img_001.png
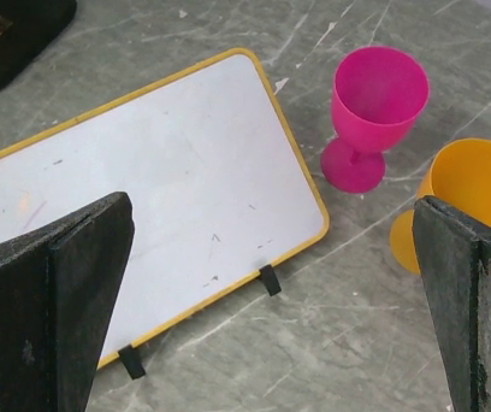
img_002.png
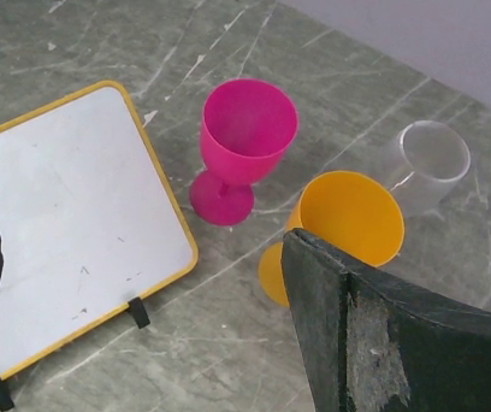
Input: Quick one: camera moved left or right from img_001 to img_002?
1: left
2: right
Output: 2
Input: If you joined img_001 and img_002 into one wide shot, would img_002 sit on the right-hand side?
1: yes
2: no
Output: 1
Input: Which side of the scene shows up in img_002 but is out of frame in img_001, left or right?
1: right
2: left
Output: 1
